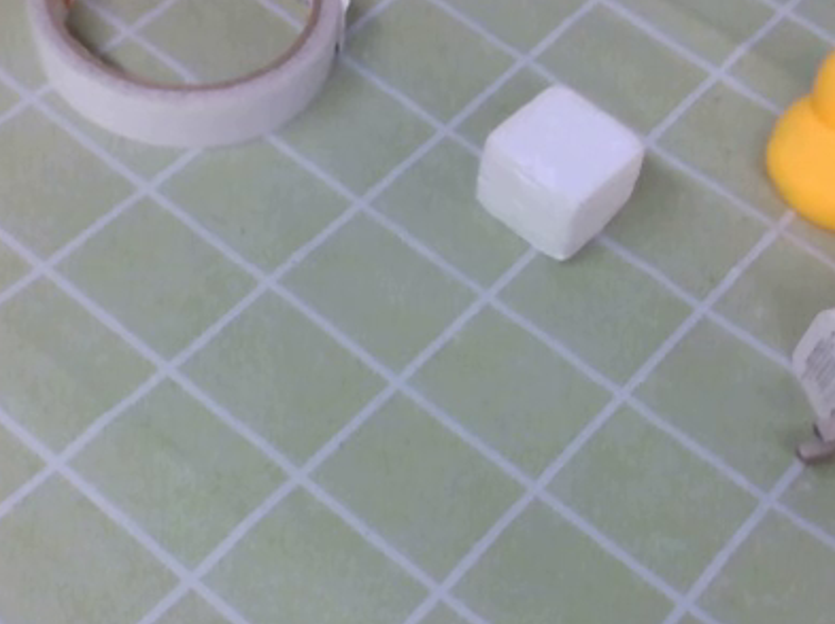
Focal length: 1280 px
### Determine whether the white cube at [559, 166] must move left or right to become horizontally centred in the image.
Left

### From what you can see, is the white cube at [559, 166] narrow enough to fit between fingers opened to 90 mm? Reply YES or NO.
YES

